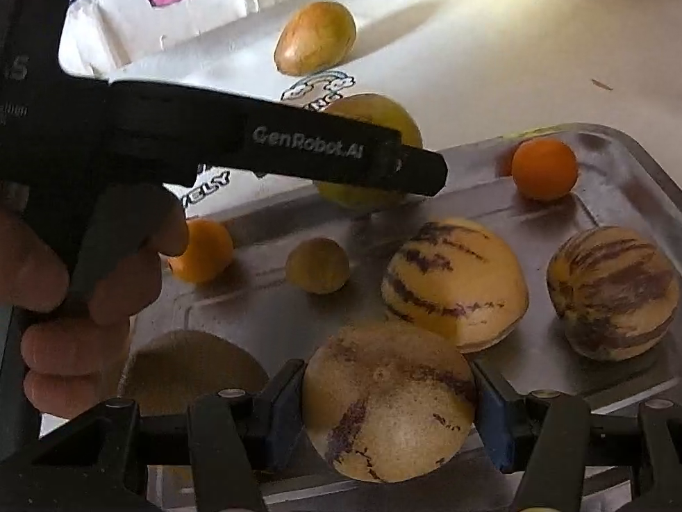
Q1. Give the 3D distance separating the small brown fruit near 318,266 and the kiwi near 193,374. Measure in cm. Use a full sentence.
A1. In the real scene, the small brown fruit near 318,266 and the kiwi near 193,374 are separated by 8.1 cm, point to point.

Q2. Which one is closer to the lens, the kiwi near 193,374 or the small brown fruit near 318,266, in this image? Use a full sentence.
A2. Checking the kiwi near 193,374 against the small brown fruit near 318,266, the one with less depth is the kiwi.

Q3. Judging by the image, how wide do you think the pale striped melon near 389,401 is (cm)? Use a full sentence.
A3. The breadth of the pale striped melon near 389,401 is about 3.9 cm.

